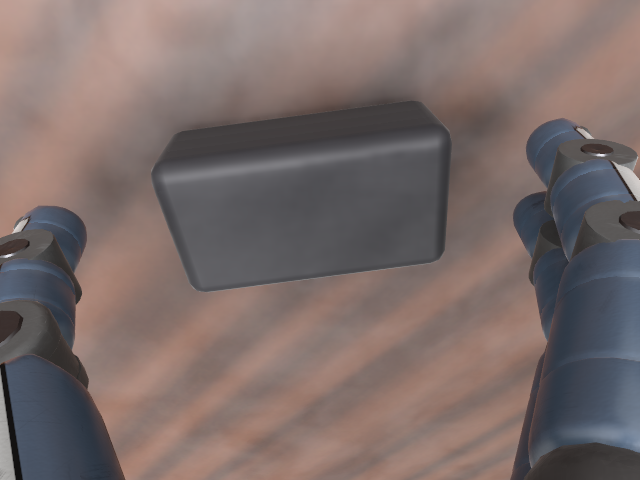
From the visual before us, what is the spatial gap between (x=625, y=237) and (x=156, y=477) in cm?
29.7

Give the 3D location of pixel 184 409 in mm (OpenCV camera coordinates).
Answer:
(-75, 94, 233)

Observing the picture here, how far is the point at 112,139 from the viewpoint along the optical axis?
0.481 feet

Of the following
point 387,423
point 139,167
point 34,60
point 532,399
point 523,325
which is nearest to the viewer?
point 532,399

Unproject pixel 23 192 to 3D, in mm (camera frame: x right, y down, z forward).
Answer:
(-110, -18, 155)

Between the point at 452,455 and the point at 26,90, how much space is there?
0.989 feet

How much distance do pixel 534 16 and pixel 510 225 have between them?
3.15 inches

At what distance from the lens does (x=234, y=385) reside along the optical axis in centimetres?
22.4

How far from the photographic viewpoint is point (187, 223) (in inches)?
5.01

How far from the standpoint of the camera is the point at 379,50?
0.447 ft

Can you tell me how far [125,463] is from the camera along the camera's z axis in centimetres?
25.9

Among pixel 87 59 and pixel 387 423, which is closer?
pixel 87 59

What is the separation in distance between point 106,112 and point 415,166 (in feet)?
0.34

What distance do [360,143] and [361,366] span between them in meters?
0.14

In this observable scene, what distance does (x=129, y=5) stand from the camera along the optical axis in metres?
0.12

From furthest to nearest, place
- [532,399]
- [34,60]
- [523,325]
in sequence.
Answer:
[523,325] → [34,60] → [532,399]

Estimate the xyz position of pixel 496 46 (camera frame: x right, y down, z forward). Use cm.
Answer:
(5.8, -6.4, 13.8)

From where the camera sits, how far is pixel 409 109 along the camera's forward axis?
0.13m

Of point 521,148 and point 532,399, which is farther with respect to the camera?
point 521,148

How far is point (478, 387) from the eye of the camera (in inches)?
9.42

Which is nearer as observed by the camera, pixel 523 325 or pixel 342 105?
pixel 342 105

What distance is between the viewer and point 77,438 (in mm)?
60

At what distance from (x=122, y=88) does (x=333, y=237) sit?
0.279ft
